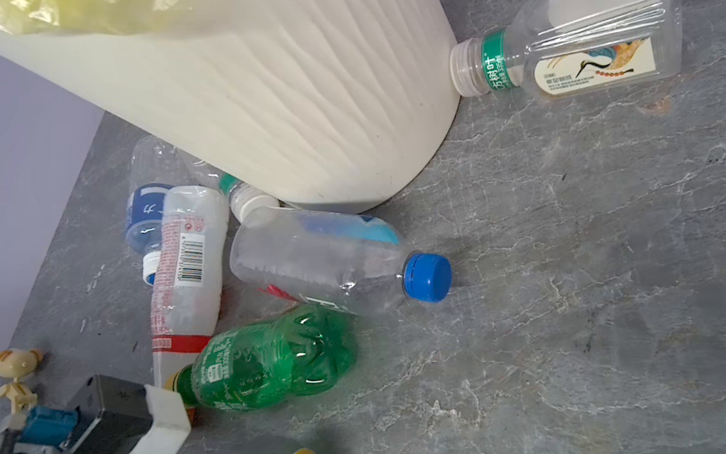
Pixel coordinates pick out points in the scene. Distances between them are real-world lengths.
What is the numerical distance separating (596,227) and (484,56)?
147mm

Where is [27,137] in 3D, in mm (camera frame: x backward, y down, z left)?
(-751, -120, 476)

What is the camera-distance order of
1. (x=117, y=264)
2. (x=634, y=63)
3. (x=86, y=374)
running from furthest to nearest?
1. (x=117, y=264)
2. (x=86, y=374)
3. (x=634, y=63)

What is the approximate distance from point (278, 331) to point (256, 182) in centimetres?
11.2

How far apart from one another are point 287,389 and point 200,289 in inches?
6.06

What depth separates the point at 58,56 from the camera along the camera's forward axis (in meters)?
0.24

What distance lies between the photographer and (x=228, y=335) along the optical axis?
348 millimetres

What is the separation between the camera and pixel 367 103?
0.981ft

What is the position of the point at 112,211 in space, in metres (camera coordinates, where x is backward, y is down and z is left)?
(-0.655, -0.017, 0.322)

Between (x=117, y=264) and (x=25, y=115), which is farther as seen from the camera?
(x=25, y=115)

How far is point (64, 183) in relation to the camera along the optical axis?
76.8 centimetres

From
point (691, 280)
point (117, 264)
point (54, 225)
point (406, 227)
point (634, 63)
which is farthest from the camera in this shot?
point (54, 225)

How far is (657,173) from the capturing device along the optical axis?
0.830 ft

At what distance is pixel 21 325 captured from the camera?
680 mm

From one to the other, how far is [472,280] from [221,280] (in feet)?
0.83

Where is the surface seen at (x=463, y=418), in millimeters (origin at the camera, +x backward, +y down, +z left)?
(-273, 119, -67)

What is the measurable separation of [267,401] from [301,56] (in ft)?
0.72

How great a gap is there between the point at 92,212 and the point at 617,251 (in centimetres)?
68.4

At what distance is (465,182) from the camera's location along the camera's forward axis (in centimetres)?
33.9

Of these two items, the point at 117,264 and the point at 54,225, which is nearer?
the point at 117,264

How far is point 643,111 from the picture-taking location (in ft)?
0.90

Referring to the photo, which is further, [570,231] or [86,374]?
[86,374]

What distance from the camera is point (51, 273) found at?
689 millimetres
